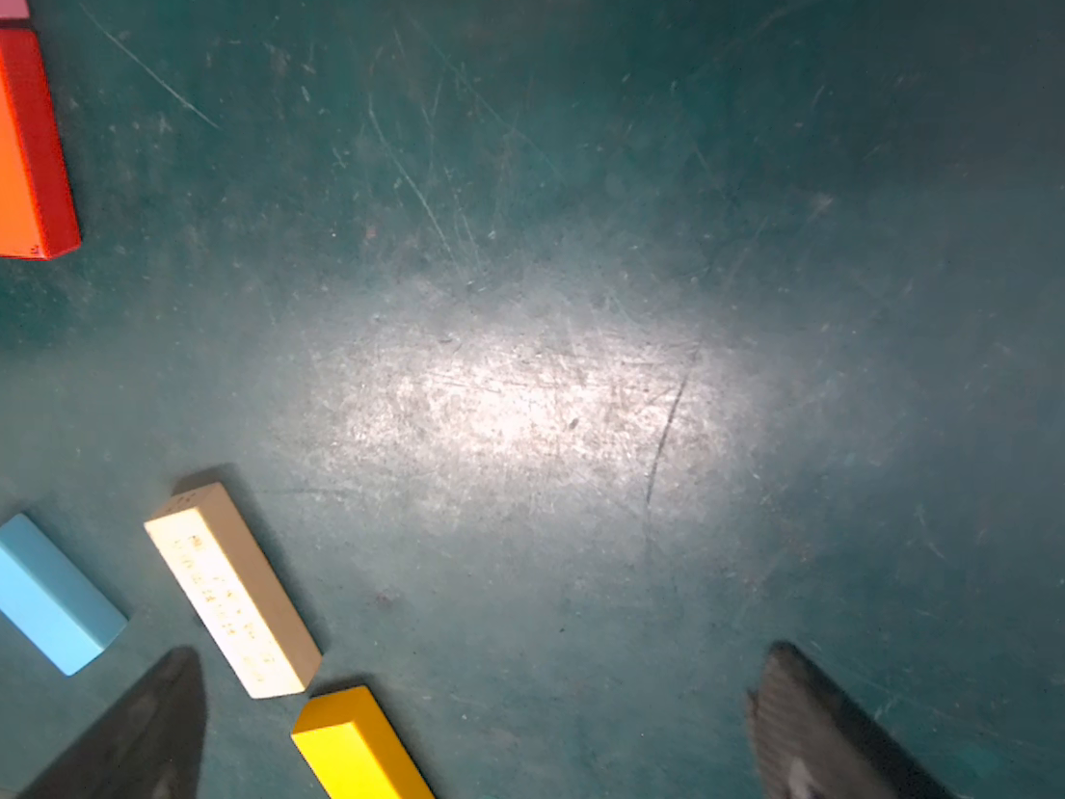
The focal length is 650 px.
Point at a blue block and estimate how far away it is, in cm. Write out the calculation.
Position in the image: (30, 581)
Edge pixels: (15, 624), (74, 566)
Size in the image = √((74 − 15)² + (624 − 566)²) = 83 px
True size ≈ 3.1 cm
Distance = focal length × true size / size in the image = 650 × 3.1 / 83 = 24.3 cm
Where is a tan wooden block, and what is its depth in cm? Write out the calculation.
Position in the image: (197, 529)
Edge pixels: (177, 495), (294, 693)
Size in the image = √((294 − 177)² + (693 − 495)²) = 230 px
True size ≈ 7.9 cm
Distance = focal length × true size / size in the image = 650 × 7.9 / 230 = 22.3 cm
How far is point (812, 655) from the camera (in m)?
0.195
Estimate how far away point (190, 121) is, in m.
0.182
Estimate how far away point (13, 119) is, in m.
0.178
